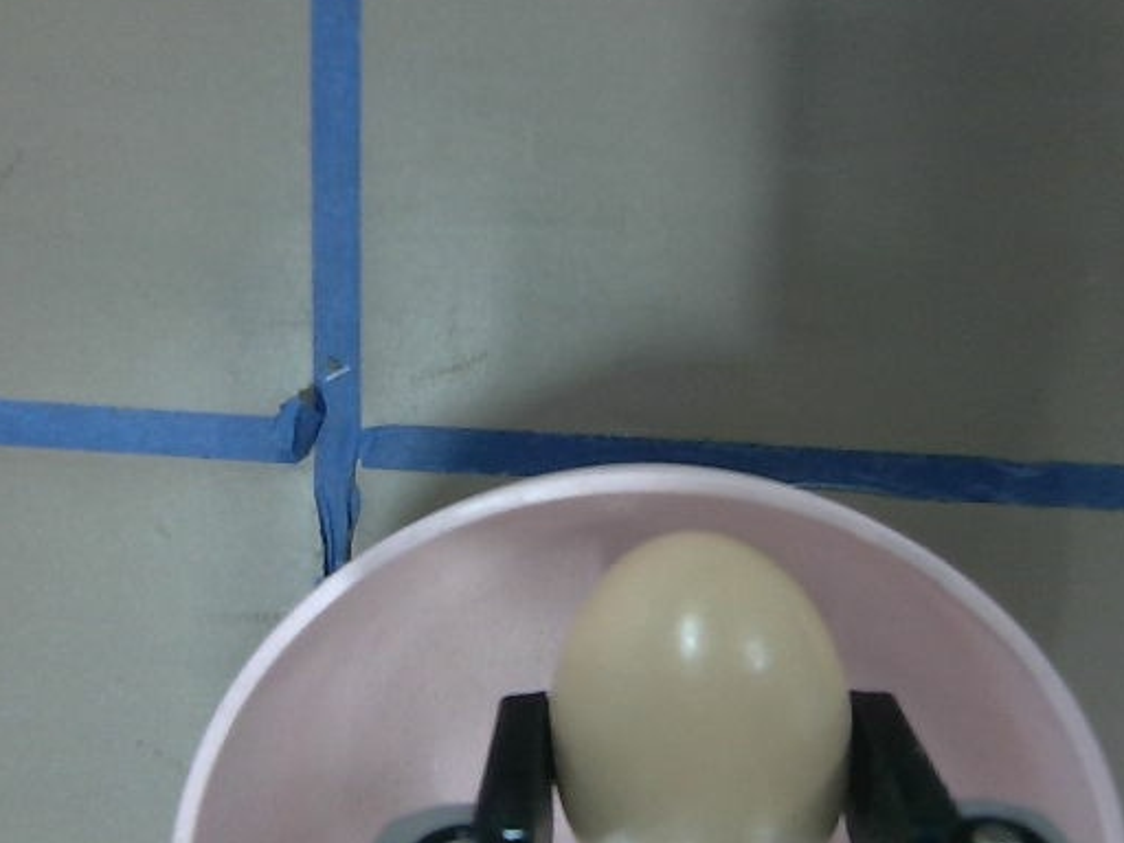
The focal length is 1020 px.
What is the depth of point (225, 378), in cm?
21.2
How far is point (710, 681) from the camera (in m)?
0.139
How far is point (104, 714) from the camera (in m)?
0.226
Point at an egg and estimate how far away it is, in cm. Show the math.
Pixel: (701, 690)
Edge pixels: (552, 723), (848, 723)
Apparent span = 848 - 552 = 296 px
Real span ≈ 4.2 cm
Distance = focal length · real span / apparent span = 1020 · 4.2 / 296 = 14.5 cm
